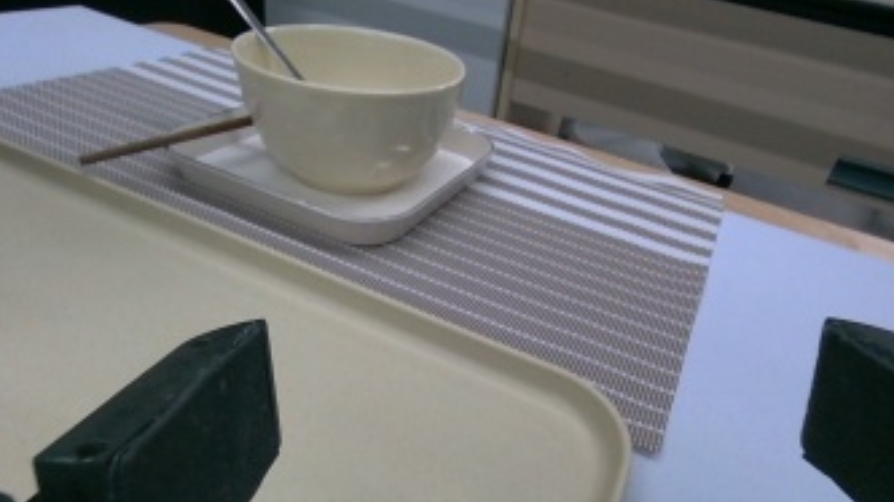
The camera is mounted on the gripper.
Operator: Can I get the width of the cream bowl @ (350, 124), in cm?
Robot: 10.2cm
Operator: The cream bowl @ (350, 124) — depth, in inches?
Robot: 10.8in
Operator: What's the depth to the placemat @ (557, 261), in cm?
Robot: 30.3cm
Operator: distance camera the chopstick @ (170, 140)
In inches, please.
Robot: 12.3in
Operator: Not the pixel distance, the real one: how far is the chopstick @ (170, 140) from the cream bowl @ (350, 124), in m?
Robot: 0.113m
